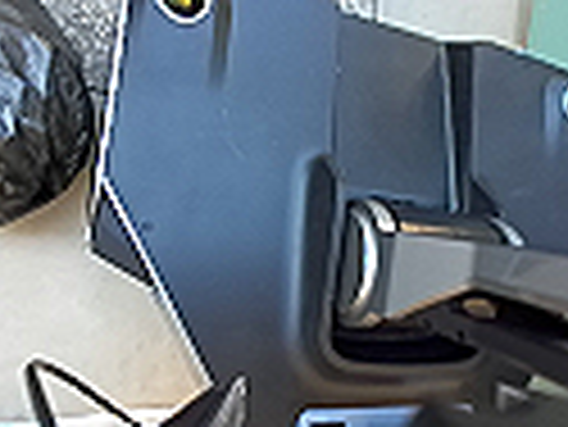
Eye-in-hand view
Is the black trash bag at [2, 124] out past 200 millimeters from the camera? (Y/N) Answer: Y
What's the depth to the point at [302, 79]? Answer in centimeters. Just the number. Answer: 44.4
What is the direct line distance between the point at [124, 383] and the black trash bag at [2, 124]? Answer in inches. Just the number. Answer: 17.8
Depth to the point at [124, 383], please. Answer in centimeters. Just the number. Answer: 69.2
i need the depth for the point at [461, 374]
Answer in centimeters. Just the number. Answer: 45.7
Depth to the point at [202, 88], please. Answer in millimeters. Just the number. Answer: 414
